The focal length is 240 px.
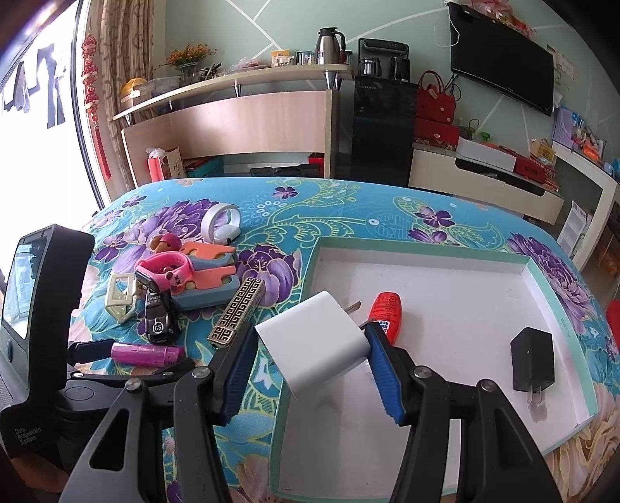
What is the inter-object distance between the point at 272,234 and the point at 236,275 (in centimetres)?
9.4

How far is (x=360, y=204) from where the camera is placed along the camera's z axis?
0.356 m

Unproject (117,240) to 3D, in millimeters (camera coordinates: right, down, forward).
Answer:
(-321, -43, 301)

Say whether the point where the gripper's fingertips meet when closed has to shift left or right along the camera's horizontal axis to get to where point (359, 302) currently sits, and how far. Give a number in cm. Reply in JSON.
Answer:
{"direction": "right", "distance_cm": 4.4}

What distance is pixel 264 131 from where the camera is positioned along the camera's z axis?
4.313ft

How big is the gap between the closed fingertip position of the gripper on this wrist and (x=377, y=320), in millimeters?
72

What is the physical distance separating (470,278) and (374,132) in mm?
1100

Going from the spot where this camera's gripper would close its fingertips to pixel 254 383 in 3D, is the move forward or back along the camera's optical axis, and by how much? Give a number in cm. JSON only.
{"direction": "forward", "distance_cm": 3.1}

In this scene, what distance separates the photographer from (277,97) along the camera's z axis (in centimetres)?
114.9

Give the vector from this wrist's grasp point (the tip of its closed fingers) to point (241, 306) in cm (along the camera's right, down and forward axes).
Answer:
(-6.1, -0.1, 7.3)

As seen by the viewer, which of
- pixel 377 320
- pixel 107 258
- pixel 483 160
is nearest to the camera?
pixel 377 320

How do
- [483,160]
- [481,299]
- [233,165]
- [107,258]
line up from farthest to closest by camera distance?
[233,165] → [483,160] → [107,258] → [481,299]

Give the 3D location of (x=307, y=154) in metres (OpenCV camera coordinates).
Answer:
(-0.012, -0.758, 1.494)

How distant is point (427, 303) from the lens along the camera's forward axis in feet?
0.692

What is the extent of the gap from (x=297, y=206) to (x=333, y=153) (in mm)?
807

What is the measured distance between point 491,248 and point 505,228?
9.6cm

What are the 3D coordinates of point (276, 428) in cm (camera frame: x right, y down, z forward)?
(-1.8, 9.2, 11.0)

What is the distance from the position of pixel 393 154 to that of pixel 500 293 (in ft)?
3.682

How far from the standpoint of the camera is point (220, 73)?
3.806 ft

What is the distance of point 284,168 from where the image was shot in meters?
1.049

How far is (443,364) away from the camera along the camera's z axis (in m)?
0.160

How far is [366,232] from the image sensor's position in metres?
0.304

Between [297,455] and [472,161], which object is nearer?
[297,455]

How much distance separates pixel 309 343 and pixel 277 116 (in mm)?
1491

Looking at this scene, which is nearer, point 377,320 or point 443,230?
point 377,320

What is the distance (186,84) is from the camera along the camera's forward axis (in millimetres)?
1148

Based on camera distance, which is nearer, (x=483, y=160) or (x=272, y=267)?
(x=272, y=267)
